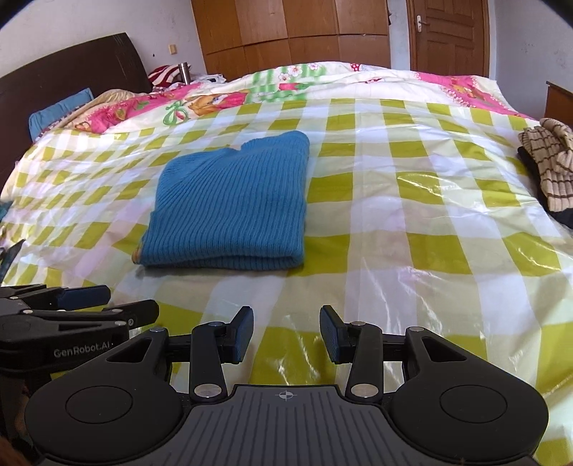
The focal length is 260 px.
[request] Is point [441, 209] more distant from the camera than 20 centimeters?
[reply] yes
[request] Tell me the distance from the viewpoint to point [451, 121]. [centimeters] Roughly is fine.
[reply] 42 centimeters
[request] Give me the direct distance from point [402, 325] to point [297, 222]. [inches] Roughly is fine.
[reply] 5 inches
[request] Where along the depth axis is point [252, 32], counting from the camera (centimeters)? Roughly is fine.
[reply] 177 centimeters
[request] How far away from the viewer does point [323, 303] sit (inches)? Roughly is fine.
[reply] 8 inches
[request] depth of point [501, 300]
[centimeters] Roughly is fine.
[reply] 16 centimeters
